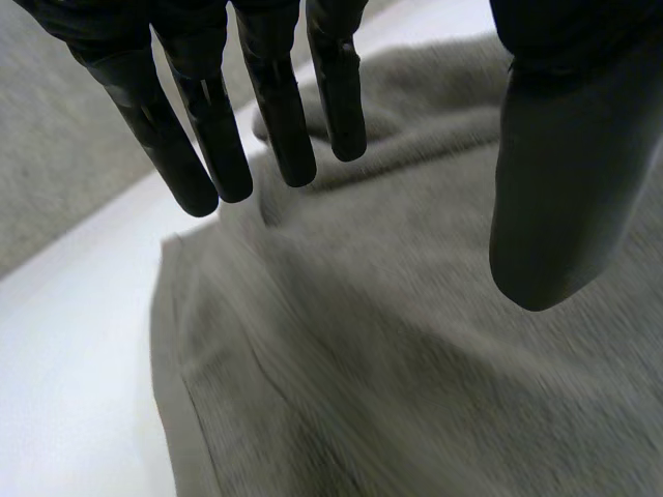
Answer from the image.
- the point at 242,88 z distance from camera: 0.75 m
- the point at 28,417 or the point at 82,332 farther away: the point at 82,332
- camera depth of the point at 248,117: 0.68 m
- the point at 181,449 z-depth: 0.20 m
